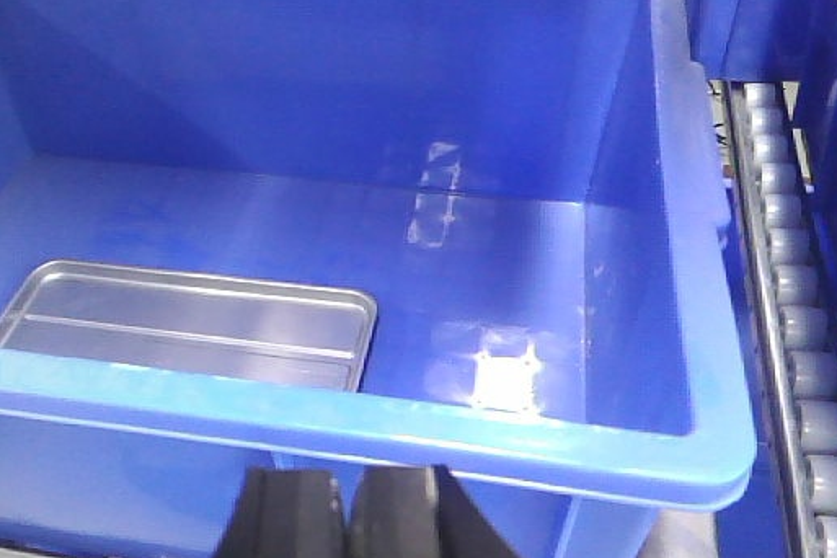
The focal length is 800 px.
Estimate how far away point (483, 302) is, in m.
0.507
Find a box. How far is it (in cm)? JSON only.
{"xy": [304, 410], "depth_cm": 25.4}
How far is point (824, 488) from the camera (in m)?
0.410
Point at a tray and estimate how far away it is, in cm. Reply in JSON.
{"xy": [188, 327], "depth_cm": 50.7}
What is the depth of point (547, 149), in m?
0.542
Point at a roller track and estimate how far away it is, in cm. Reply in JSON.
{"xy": [795, 348], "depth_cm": 48.0}
